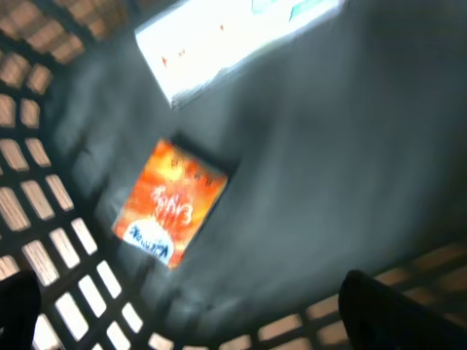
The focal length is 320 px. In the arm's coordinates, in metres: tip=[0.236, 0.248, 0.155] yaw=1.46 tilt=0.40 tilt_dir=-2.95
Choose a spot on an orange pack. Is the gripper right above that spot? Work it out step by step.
Orange pack: at (179, 186)
Where the gripper would land: (206, 215)
Offset right in the picture ~ -0.018 m
Offset up in the picture ~ 0.018 m
Picture right, in the arm's axes = (cos(yaw), sin(yaw)) = (cos(1.46), sin(1.46)) = (0.111, 0.994)
Picture up, in the arm's axes = (-sin(yaw), cos(yaw)) = (-0.994, 0.111)
Move = offset right * picture right + offset up * picture up = -0.018 * (0.111, 0.994) + 0.018 * (-0.994, 0.111) = (-0.020, -0.016) m
Goal = tip + move = (0.236, 0.248) + (-0.020, -0.016) = (0.216, 0.232) m
Distance to move = sqrt((-0.020)**2 + (-0.016)**2) = 0.026 m
Lined up (within 0.02 m)? 0.026 >= 0.02, so no
